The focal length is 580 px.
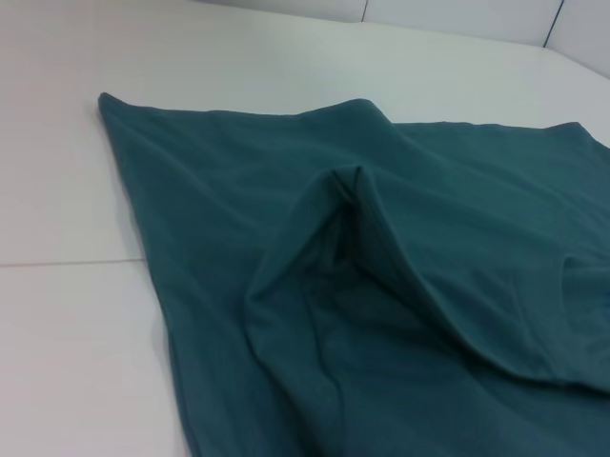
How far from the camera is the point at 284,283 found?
0.31 metres

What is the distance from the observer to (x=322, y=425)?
22.9cm

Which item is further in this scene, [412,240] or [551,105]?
[551,105]

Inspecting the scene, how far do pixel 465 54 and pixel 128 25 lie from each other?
50.1 centimetres

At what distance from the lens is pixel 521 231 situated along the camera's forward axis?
0.43 m

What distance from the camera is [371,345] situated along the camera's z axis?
0.29 m

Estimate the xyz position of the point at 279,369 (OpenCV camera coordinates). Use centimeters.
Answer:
(-0.8, 6.1, 25.9)

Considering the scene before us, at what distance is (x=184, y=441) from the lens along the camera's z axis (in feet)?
0.74

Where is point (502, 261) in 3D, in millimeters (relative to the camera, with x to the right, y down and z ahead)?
(135, 19, 386)

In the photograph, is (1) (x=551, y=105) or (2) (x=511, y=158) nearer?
(2) (x=511, y=158)

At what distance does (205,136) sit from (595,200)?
328 mm

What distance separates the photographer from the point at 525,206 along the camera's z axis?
461 mm

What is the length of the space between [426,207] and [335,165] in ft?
0.25

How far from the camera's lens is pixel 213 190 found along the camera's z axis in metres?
0.38

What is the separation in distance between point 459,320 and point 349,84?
15.47 inches

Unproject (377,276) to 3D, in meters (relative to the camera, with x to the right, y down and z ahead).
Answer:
(0.044, 0.025, 0.323)

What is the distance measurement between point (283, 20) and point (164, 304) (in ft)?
2.05

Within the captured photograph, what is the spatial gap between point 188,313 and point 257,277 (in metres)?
0.04

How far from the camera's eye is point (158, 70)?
0.55 metres

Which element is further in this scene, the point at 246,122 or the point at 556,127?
the point at 556,127

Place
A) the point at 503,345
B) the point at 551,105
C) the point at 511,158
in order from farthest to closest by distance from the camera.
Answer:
1. the point at 551,105
2. the point at 511,158
3. the point at 503,345

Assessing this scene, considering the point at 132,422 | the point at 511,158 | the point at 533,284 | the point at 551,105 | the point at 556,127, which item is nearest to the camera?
the point at 132,422

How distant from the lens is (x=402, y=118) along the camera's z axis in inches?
23.31
